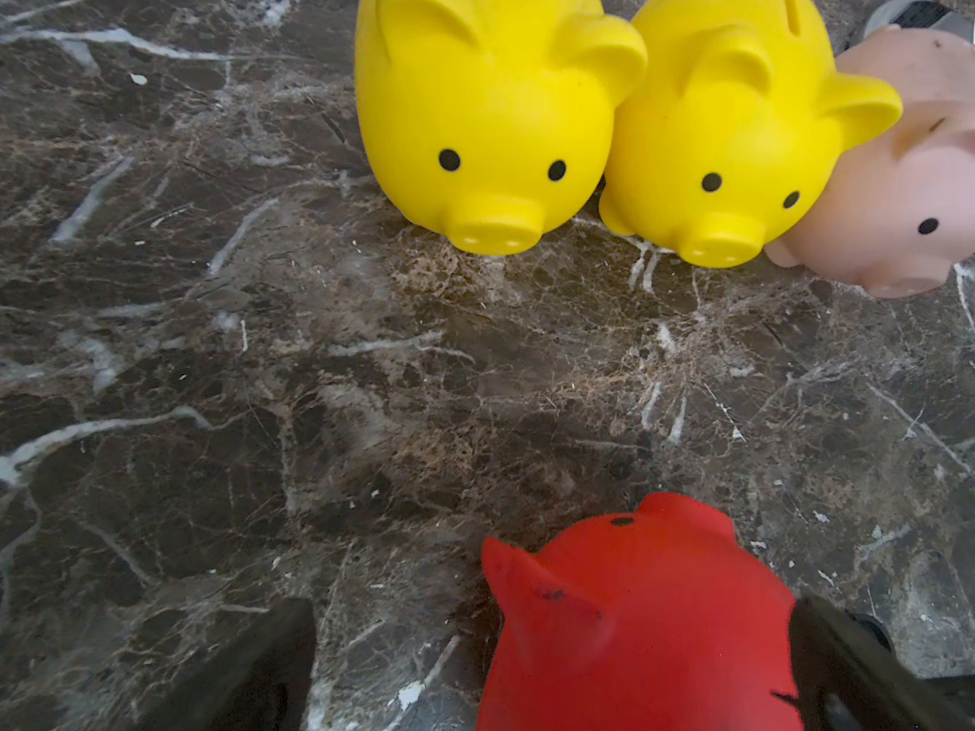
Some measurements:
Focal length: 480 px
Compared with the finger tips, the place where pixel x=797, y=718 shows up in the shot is lower.
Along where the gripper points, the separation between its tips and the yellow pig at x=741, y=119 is 12.7 cm.
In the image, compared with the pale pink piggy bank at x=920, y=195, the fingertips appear lower.
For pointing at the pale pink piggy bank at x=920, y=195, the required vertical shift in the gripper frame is up.
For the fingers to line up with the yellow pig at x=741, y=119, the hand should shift 6.9 cm right.
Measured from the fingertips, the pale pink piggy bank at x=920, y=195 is 22.2 cm away.
